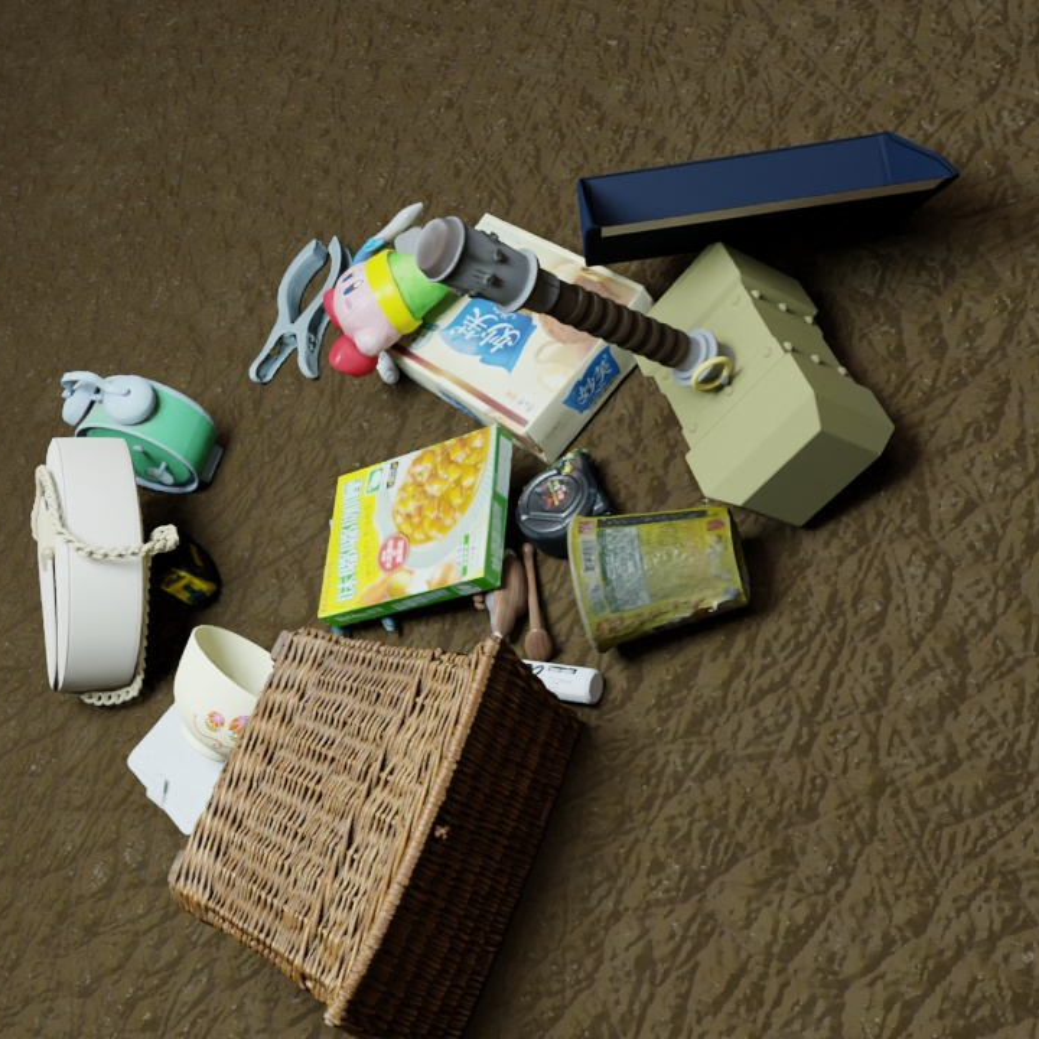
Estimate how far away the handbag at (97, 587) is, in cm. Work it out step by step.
Edge pixels: (95, 438), (122, 703)
Physical size: about 23.5 cm
Size in pixels = sqrt((122 - 95)^2 + (703 - 438)^2) = 266 px
Focal length: about 1320 px
Distance from the camera = focal length * physical size / size in pixels = 1320 * 23.5 / 266 = 116.6 cm
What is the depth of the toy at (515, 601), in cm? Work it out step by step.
Edge pixels: (522, 544), (547, 662)
Physical size: about 9.0 cm
Size in pixels = sqrt((547 - 522)^2 + (662 - 544)^2) = 121 px
Distance from the camera = focal length * physical size / size in pixels = 1320 * 9.0 / 121 = 98.2 cm
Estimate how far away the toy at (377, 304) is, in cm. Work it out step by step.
Edge pixels: (421, 207), (329, 364)
Physical size: about 15.4 cm
Size in pixels = sqrt((421 - 329)^2 + (364 - 207)^2) = 182 px
Distance from the camera = focal length * physical size / size in pixels = 1320 * 15.4 / 182 = 111.7 cm
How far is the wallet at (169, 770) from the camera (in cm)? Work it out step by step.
Edge pixels: (140, 741), (204, 809)
Physical size: about 7.7 cm
Size in pixels = sqrt((204 - 140)^2 + (809 - 741)^2) = 93 px
Distance from the camera = focal length * physical size / size in pixels = 1320 * 7.7 / 93 = 109.3 cm
